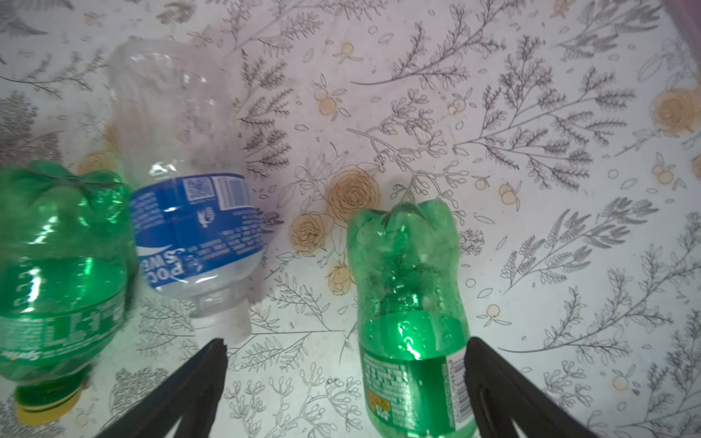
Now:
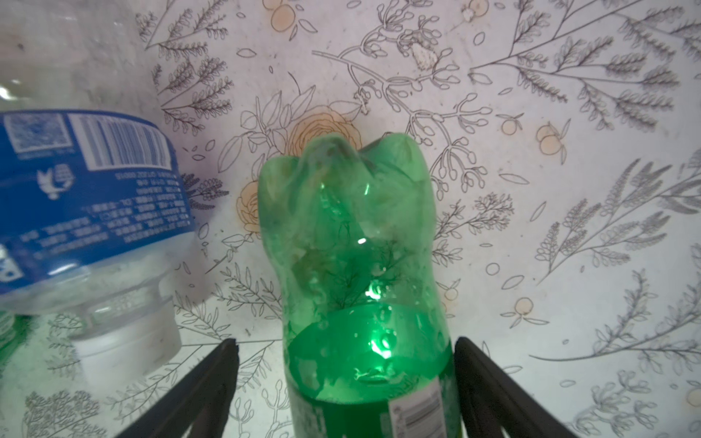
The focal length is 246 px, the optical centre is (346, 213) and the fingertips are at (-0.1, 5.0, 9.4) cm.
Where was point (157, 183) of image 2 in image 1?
[250, 217]
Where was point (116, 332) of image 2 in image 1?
[219, 314]
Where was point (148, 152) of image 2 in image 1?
[246, 197]
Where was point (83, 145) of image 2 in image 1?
[219, 195]
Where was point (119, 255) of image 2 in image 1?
[234, 262]
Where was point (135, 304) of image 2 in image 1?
[224, 298]
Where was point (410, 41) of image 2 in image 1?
[413, 125]
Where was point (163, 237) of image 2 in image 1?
[254, 252]
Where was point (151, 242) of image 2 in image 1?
[248, 255]
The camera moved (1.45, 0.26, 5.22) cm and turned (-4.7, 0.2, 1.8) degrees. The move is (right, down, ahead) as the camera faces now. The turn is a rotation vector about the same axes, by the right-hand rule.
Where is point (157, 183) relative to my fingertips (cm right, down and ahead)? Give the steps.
Same point in image 1: (250, 217)
Lens distortion: small
Corrected for the turn = (250, 217) rotated by (4.7, -0.2, -1.8) degrees = (249, 200)
Shift in x = 249 - 157 = 92 px
Pixels from centre = 249 - 346 = -97 px
Depth = (focal length * move right - pixels from centre * move ahead) / shift = (246 * 1.45 - (-97) * 5.22) / 92 = (356.7 - (-506.34)) / 92 = 863.04 / 92 = 9.4 cm
Right of the camera = (x - centre x) * depth / focal length = (157 - 346) * 9.4 / 246 = -7.2 cm
Down from the camera = (y - centre y) * depth / focal length = (183 - 213) * 9.4 / 246 = -1.1 cm
From the fingertips = (right, down, depth) - fingertips = (-7.2, -1.1, 9.4) - (-0.1, 5.0, 9.4) = (-7.1, -6.1, 0.0) cm
Is that point where the fingertips would close? no
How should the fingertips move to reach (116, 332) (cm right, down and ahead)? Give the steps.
Same point in image 1: (219, 314)
Lens distortion: small
Corrected for the turn = (219, 314) rotated by (4.7, -0.2, -1.8) degrees = (225, 295)
Shift in x = 225 - 116 = 109 px
Pixels from centre = 225 - 346 = -121 px
Depth = (focal length * move right - pixels from centre * move ahead) / shift = (246 * 1.45 - (-121) * 5.22) / 109 = (356.7 - (-631.62)) / 109 = 988.32 / 109 = 9.1 cm
Right of the camera ≈ -8.5 cm
Down from the camera ≈ 4.1 cm
From the fingertips = (right, down, depth) - fingertips = (-8.5, 4.1, 9.1) - (-0.1, 5.0, 9.4) = (-8.4, -0.9, -0.3) cm
Is that point where the fingertips would close? no
